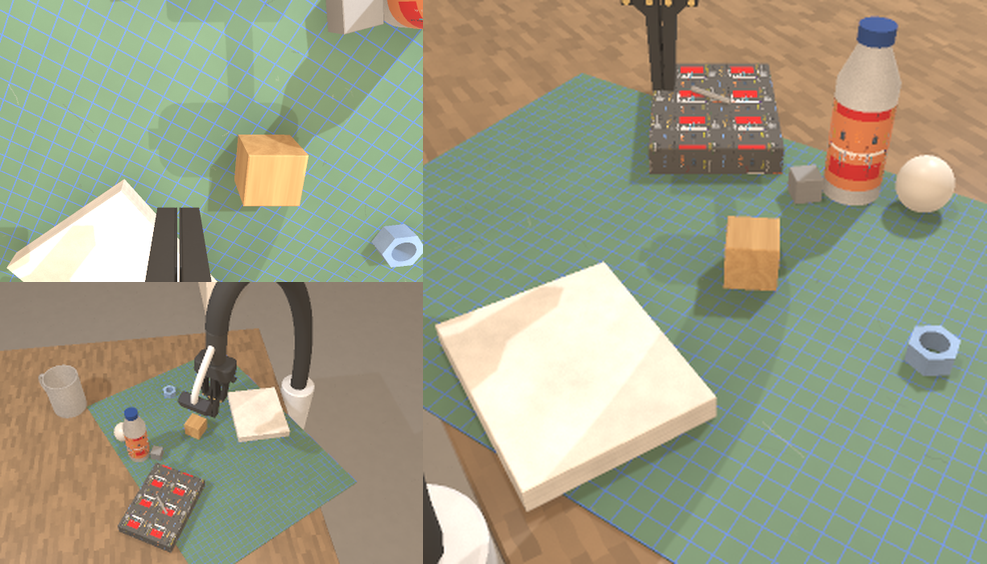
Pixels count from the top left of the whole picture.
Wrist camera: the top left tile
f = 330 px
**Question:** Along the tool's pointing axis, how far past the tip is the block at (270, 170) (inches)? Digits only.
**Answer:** 4.0

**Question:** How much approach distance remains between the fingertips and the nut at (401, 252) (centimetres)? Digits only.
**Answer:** 13.5

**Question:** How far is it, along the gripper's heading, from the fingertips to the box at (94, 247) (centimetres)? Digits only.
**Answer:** 11.8

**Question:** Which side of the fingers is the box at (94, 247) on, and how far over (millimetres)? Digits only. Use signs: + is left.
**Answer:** 70

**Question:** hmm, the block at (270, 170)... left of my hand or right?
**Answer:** right

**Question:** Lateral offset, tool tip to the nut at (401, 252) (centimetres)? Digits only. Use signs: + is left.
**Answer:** -20.3

